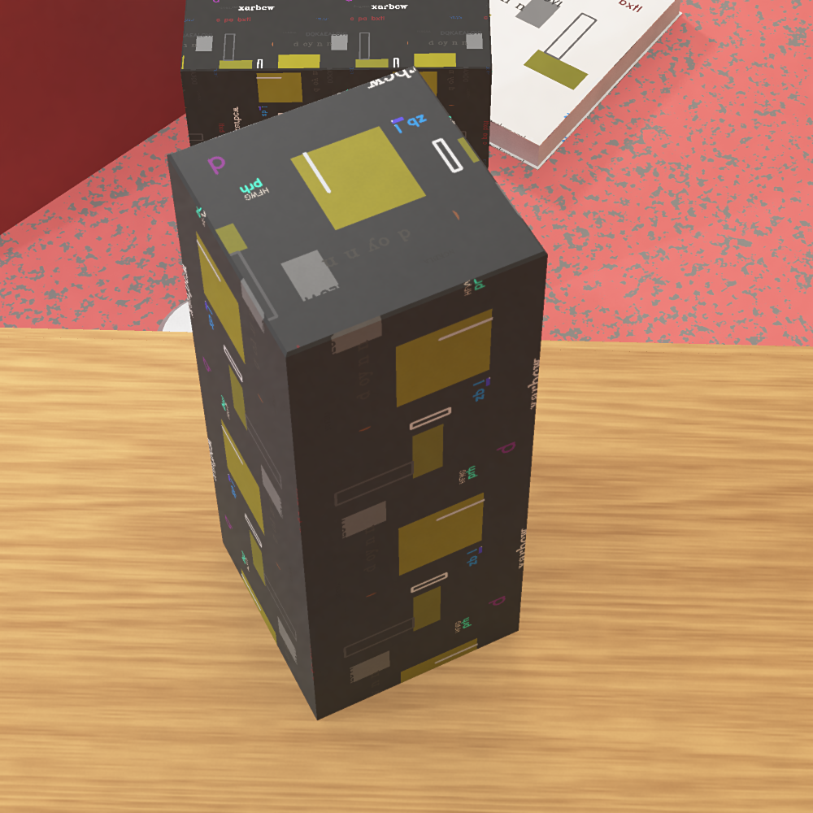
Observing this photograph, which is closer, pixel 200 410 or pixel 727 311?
pixel 200 410

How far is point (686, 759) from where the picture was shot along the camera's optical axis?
62.3cm

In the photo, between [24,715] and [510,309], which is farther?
[24,715]

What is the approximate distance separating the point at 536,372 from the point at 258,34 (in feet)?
1.94

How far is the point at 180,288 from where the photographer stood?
125.5 centimetres

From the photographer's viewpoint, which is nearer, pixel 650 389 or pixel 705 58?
pixel 650 389

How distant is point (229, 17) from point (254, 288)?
24.85 inches

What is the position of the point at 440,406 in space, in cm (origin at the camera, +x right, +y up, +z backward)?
(0.9, 0.0, -52.9)

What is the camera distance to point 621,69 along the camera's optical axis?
4.433 ft

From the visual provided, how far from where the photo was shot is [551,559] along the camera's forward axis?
665mm

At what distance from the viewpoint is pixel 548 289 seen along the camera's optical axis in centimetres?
125.2

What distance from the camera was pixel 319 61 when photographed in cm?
107.7

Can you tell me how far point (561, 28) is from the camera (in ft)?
4.43

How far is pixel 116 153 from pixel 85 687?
28.54 inches

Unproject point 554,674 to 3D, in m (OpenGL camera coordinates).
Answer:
(0.046, -0.083, -0.640)

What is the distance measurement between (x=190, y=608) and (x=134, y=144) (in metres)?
0.71

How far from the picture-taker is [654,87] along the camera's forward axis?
1.35 meters
